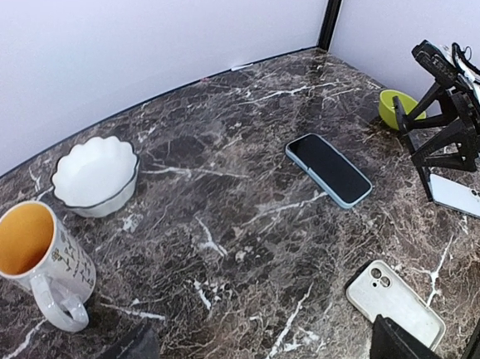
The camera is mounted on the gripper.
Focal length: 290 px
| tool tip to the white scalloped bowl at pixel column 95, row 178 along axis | 30 centimetres |
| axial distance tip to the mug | 12 centimetres |
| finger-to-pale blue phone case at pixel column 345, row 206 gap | 35 centimetres |
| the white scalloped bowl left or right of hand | left |
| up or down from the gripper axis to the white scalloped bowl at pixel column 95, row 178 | down |
